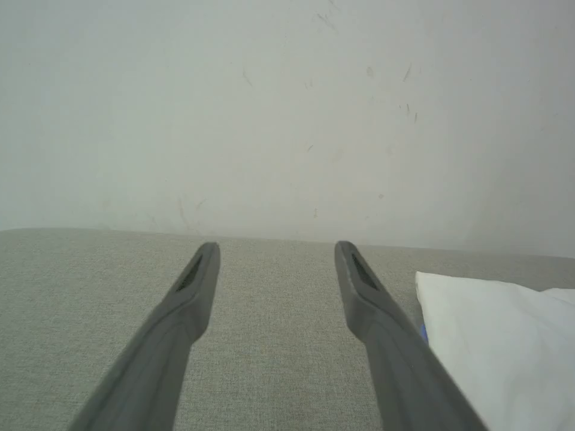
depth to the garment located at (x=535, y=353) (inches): 9.6
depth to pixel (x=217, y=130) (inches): 19.7
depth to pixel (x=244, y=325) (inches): 11.0
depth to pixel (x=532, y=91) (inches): 19.8
